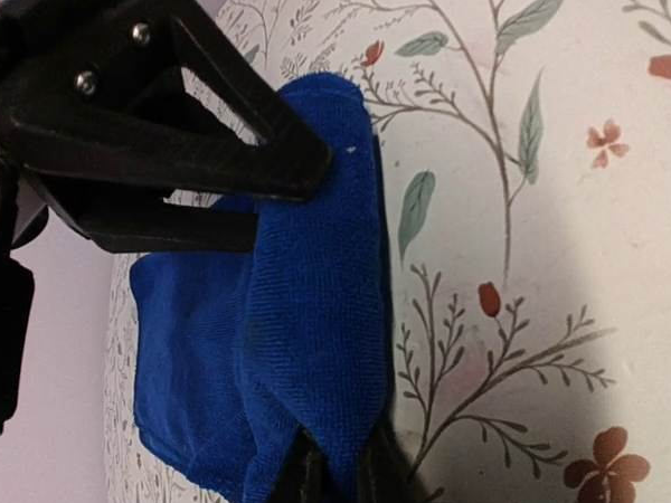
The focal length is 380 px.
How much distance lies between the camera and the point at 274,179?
0.287 ft

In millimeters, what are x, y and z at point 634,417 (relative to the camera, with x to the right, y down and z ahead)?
(57, 32, 52)

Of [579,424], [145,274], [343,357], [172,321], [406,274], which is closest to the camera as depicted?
[579,424]

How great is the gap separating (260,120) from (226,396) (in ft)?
0.368

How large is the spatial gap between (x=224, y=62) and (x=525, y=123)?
0.080 m

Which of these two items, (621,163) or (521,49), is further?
(521,49)

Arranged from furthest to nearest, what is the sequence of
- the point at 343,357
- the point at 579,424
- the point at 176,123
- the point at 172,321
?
the point at 172,321
the point at 176,123
the point at 343,357
the point at 579,424

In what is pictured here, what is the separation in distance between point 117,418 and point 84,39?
42.0cm

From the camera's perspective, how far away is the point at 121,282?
0.448 m

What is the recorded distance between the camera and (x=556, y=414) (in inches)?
2.55

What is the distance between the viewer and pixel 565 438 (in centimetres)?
6.2

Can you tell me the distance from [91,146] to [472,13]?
0.383 feet

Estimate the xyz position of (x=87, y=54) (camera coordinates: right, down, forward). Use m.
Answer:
(-0.063, -0.050, 0.074)

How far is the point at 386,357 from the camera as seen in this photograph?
10.3cm

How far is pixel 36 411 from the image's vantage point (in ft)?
1.293

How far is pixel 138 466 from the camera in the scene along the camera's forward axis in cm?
27.7

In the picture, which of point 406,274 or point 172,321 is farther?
point 172,321

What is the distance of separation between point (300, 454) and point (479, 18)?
131 millimetres

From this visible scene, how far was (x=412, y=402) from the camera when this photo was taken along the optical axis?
9.3cm

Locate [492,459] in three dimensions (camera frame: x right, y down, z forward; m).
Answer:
(0.035, 0.047, 0.072)

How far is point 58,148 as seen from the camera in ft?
0.231

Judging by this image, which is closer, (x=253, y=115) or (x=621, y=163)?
(x=621, y=163)

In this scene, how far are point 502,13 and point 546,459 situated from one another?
0.393ft
